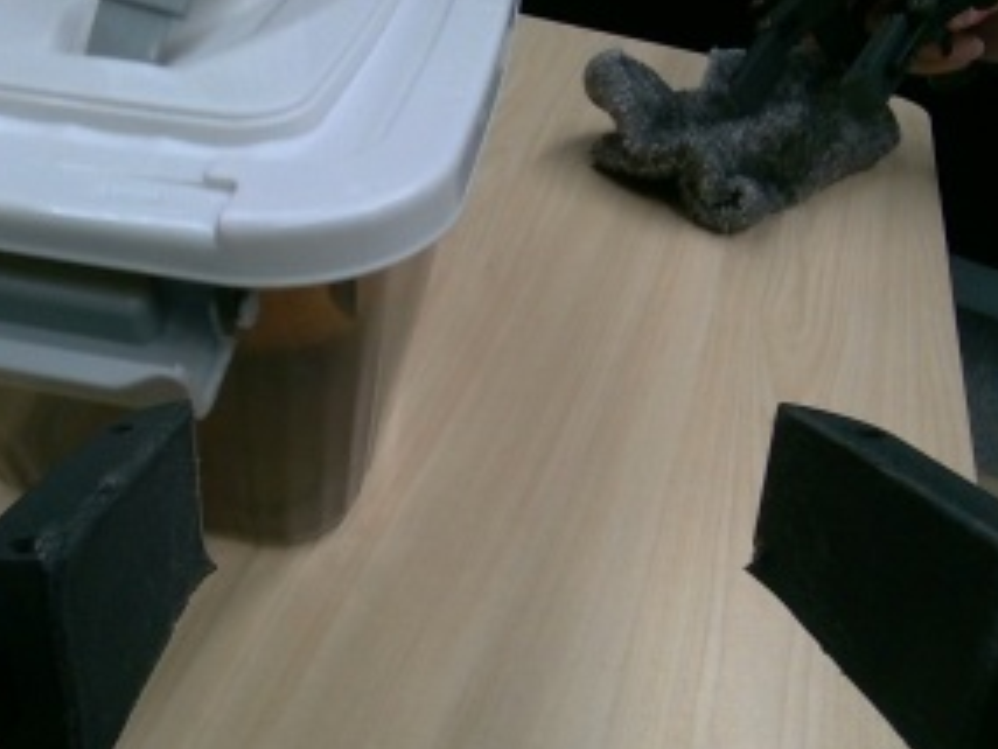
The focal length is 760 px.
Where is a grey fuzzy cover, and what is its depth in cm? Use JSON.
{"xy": [737, 166], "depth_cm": 37.3}
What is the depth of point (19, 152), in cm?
14.9
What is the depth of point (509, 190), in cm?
40.4
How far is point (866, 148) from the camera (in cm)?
41.5
